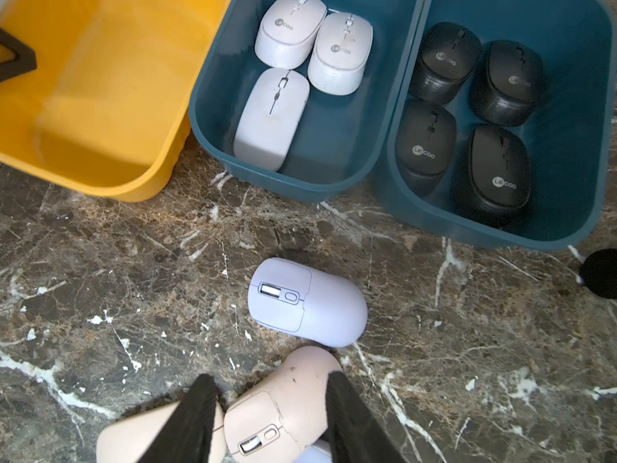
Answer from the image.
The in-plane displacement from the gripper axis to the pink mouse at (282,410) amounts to 0.9 centimeters right and 11.6 centimeters down.
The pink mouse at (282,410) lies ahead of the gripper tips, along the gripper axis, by 6.5 centimeters.
